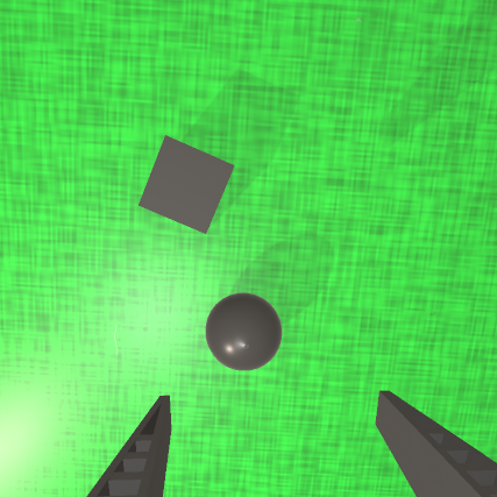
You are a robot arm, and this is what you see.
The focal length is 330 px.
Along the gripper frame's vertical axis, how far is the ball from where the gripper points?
up 0.1 cm
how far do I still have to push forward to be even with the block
6.4 cm
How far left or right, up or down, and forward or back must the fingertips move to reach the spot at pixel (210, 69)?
left 2.0 cm, then up 12.5 cm, then forward 10.4 cm
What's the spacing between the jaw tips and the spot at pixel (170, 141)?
11.5 cm
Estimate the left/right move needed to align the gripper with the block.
left 3.1 cm
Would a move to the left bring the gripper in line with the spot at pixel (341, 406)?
no
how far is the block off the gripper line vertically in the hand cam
up 6.8 cm
